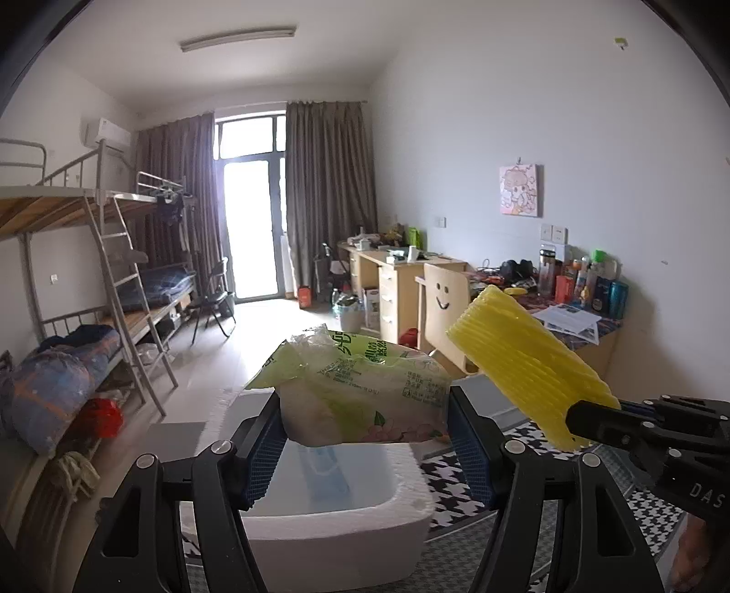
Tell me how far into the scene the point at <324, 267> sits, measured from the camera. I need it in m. The point at <324, 267> sits about 3.172 metres away.
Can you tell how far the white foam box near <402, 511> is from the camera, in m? 0.143 metres.
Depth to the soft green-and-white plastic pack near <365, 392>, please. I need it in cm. It's 10.6 centimetres away.
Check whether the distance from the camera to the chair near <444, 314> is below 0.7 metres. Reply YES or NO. NO
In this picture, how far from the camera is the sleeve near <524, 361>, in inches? Depth: 4.9 inches.
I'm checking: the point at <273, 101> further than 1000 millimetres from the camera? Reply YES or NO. YES
